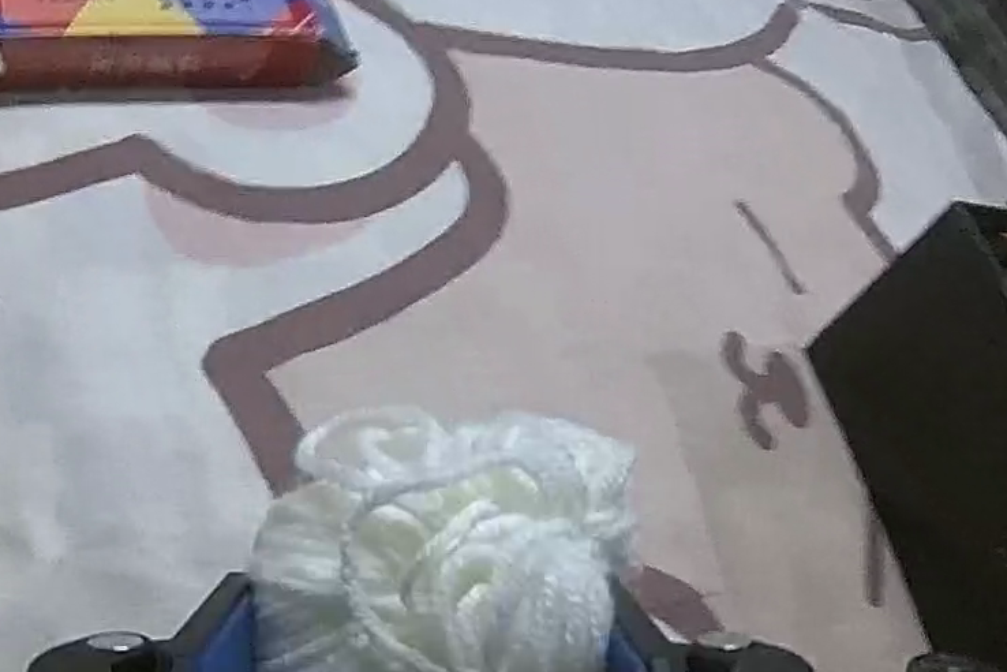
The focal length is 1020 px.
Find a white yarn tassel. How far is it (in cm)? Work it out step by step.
Pixel: (435, 589)
Edge pixels: (253, 571), (612, 605)
Span in pixels = √((612 - 253)² + (605 - 571)²) = 361 px
Physical span ≈ 4.8 cm
Depth = focal length · physical span / span in pixels = 1020 · 4.8 / 361 = 13.6 cm
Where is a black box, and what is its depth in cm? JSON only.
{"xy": [988, 496], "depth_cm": 22.6}
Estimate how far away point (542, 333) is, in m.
0.246
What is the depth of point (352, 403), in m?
0.215
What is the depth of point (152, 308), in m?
0.208
